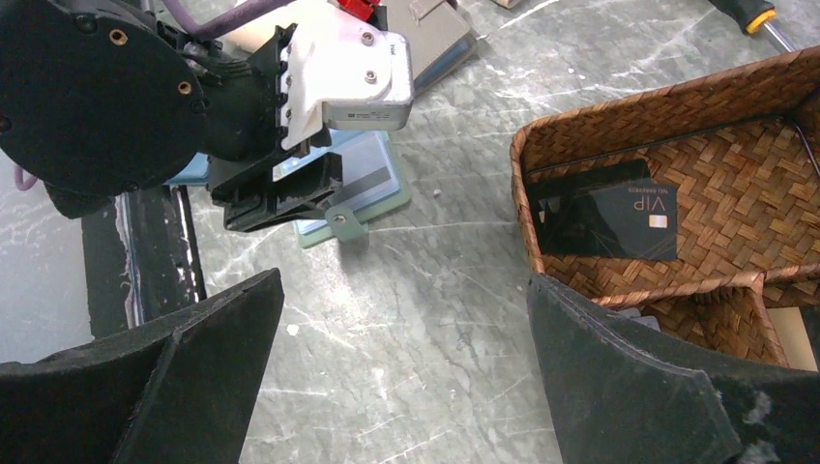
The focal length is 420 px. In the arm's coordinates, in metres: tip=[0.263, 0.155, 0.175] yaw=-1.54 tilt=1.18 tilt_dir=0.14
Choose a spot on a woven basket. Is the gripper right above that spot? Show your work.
Woven basket: at (721, 130)
Going straight down, the gripper lands at: (471, 320)
Error right in the image ≈ 0.181 m
Error up in the image ≈ 0.125 m
Image right, in the arm's axes = (cos(yaw), sin(yaw)) = (cos(-1.54), sin(-1.54)) = (0.031, -1.000)
Image up, in the arm's axes = (-sin(yaw), cos(yaw)) = (1.000, 0.031)
Move = error right · image right + error up · image up = 0.181 · (0.031, -1.000) + 0.125 · (1.000, 0.031) = (0.131, -0.177) m
Target = tip + move = (0.263, 0.155) + (0.131, -0.177) = (0.394, -0.022) m
Length of the move = √(0.131² + (-0.177)²) = 0.220 m
Lined up (within 0.02 m)? 0.220 ≥ 0.02, so no
